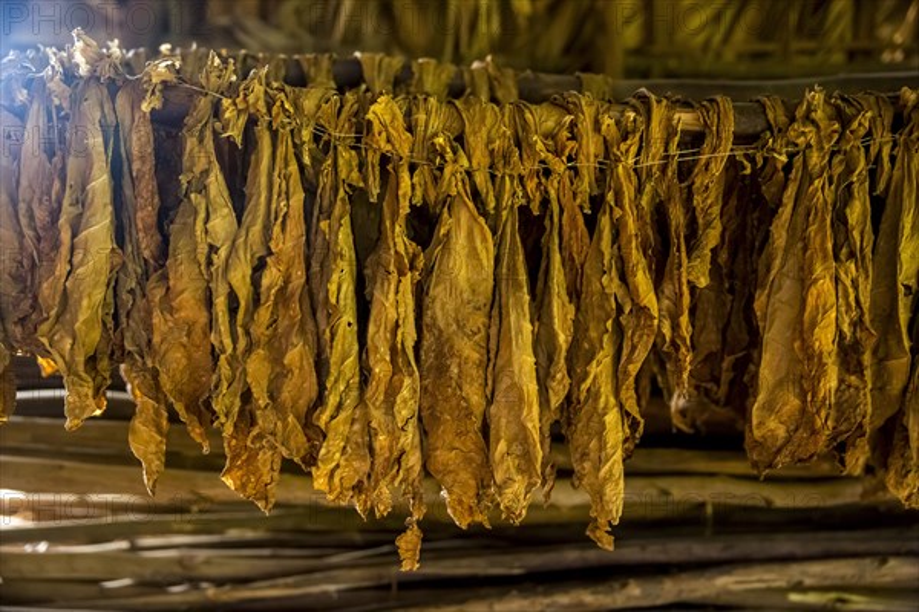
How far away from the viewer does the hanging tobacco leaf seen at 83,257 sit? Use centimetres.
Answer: Maybe 132.0cm.
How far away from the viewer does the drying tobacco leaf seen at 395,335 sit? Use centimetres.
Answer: Maybe 134.7cm.
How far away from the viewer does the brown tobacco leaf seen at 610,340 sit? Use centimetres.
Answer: Maybe 138.2cm.
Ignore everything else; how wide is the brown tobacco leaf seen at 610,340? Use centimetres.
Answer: Roughly 7.7cm.
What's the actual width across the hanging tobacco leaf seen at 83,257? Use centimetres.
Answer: Looks like 5.9cm.
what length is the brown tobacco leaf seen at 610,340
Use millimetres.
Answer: Maybe 430mm.
